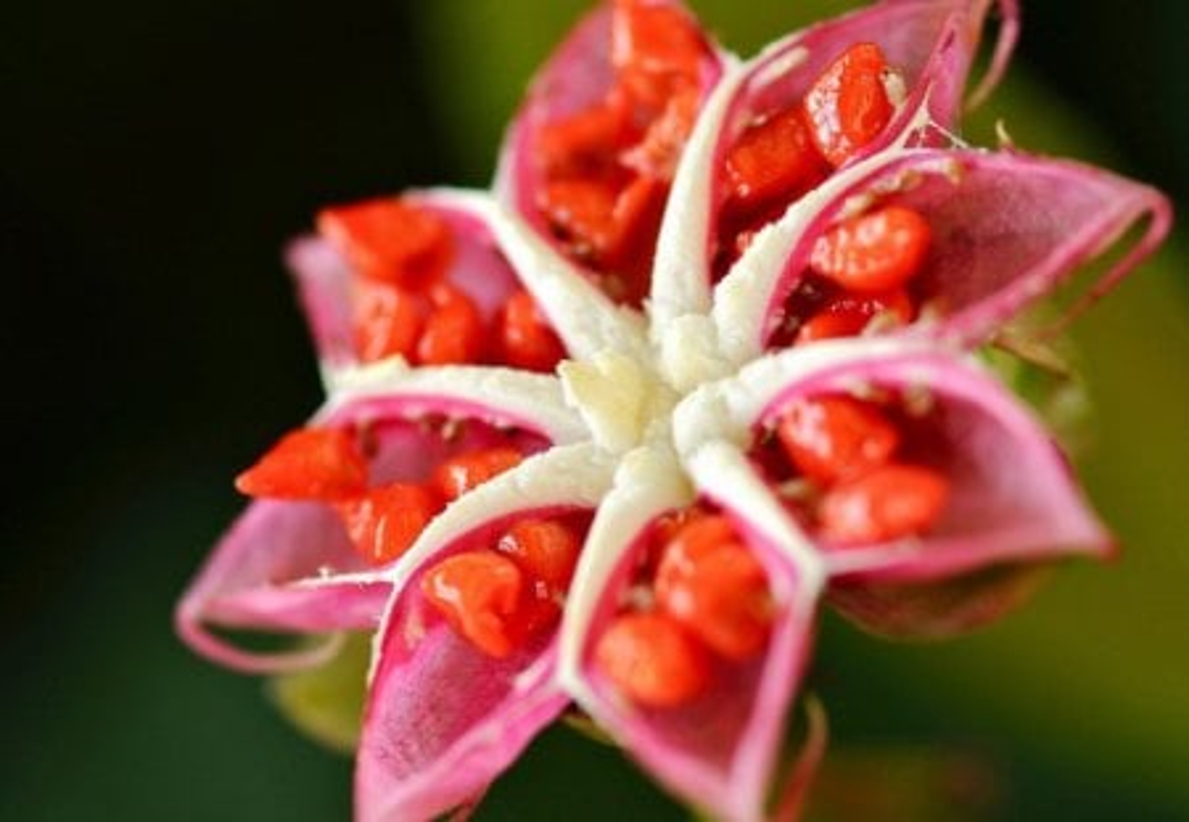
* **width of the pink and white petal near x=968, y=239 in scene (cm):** 0.6
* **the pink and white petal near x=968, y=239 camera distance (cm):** 11.4
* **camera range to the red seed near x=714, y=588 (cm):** 10.8
